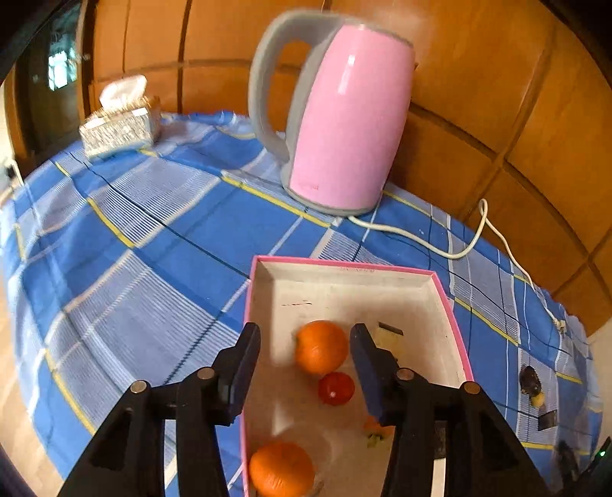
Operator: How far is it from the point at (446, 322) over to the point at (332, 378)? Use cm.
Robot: 13.2 centimeters
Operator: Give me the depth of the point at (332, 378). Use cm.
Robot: 14.6 centimeters
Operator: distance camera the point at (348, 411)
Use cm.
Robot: 15.0 centimeters
